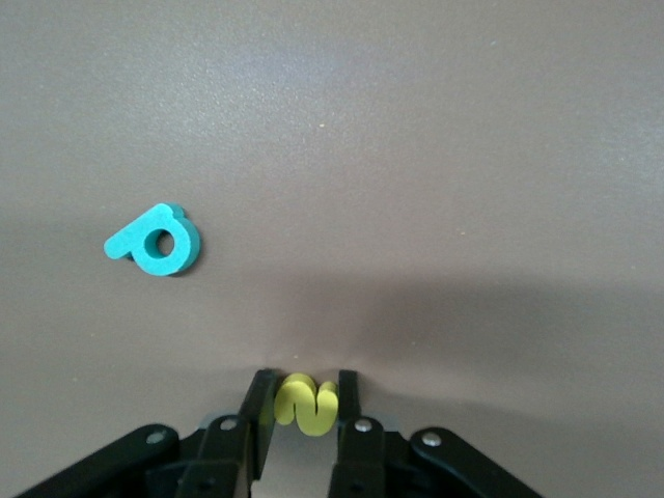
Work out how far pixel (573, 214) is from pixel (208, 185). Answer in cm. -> 13.6 cm
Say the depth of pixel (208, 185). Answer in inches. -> 6.1 in
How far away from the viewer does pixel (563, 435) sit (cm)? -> 15.3 cm
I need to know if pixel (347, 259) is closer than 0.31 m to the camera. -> Yes
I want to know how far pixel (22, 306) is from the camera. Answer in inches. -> 6.5 in
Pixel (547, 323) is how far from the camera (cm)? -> 14.9 cm
